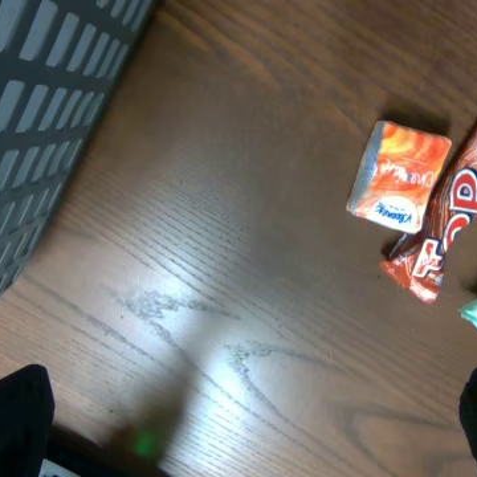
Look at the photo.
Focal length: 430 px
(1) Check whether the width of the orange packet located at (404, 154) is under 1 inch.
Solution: no
